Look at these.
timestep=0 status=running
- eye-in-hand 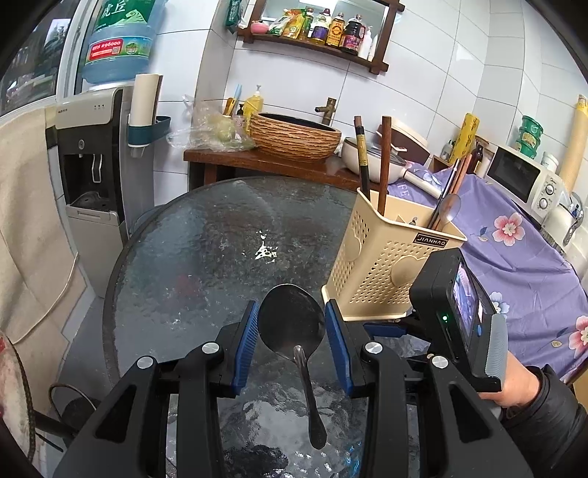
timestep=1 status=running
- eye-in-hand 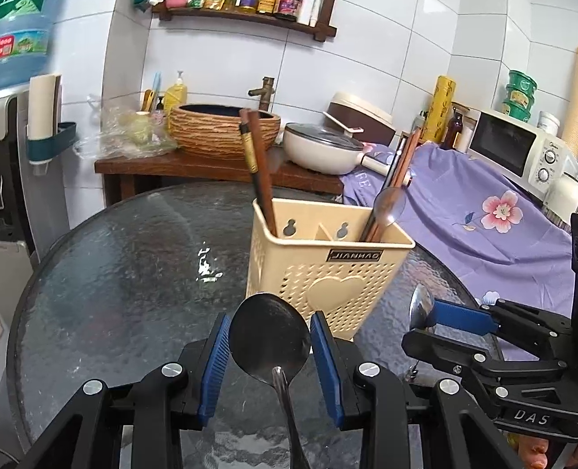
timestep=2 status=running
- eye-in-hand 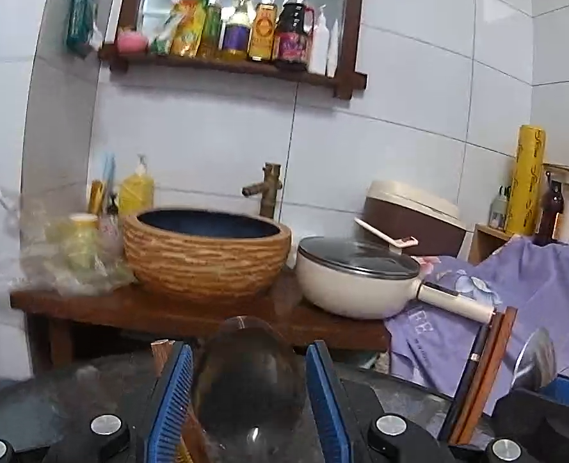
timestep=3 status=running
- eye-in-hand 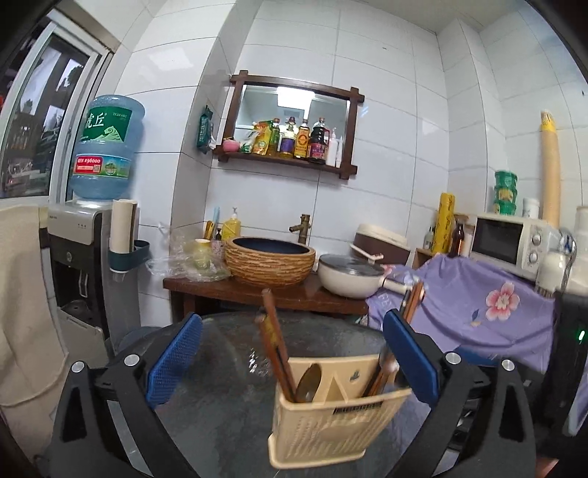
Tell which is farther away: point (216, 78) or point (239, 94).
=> Point (239, 94)
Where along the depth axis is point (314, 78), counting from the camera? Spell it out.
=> One thousand seventy-six millimetres
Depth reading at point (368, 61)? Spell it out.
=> One thousand sixty millimetres
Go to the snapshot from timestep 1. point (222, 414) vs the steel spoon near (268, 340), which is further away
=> Point (222, 414)
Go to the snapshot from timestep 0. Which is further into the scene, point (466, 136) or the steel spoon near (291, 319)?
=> Point (466, 136)
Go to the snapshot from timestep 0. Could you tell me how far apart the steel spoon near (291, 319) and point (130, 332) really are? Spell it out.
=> Two hundred six millimetres
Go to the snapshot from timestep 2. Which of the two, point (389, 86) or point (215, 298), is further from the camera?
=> Point (389, 86)
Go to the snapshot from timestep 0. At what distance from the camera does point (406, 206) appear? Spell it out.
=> Two hundred fifty-nine millimetres
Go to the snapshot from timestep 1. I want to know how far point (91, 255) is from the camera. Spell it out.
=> Three hundred thirty-seven millimetres
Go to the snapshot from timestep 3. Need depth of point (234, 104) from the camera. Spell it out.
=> One thousand fifty-two millimetres
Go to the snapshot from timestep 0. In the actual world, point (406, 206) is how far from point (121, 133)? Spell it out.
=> Seven hundred sixty-two millimetres
